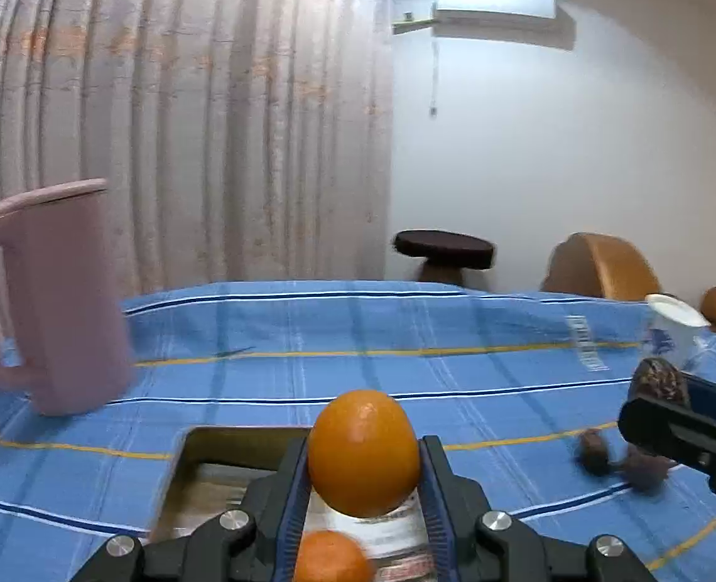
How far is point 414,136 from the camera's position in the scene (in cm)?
256.1

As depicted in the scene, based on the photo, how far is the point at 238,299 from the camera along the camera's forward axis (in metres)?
0.45

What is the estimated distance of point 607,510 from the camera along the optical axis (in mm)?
211

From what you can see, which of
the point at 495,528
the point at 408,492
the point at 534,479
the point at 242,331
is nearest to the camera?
the point at 495,528

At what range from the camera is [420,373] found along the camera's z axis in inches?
15.69

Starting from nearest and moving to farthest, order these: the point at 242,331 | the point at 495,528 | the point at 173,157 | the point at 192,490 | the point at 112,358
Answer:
the point at 495,528 → the point at 192,490 → the point at 112,358 → the point at 242,331 → the point at 173,157

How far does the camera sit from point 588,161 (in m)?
2.15

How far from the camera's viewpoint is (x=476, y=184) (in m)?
2.52

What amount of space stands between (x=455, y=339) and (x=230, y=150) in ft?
3.92

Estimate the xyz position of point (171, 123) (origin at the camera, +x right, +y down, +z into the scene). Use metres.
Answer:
(-0.588, -0.559, 1.058)

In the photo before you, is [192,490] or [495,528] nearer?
[495,528]

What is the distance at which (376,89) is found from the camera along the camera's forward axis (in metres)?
2.26

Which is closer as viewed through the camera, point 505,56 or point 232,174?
point 232,174

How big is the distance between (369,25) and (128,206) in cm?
191.1

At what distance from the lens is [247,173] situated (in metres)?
1.37

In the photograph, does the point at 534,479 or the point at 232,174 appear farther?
the point at 232,174

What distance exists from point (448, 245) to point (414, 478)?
2168 mm

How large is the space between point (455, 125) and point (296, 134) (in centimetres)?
133.0

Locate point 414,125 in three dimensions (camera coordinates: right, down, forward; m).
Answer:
(0.388, -1.177, 2.540)

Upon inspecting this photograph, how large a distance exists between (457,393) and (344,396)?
11.05 inches

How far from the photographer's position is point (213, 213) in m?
1.29

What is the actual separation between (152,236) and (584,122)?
254.1 centimetres

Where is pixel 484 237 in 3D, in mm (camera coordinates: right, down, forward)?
(878, -394, 2594)
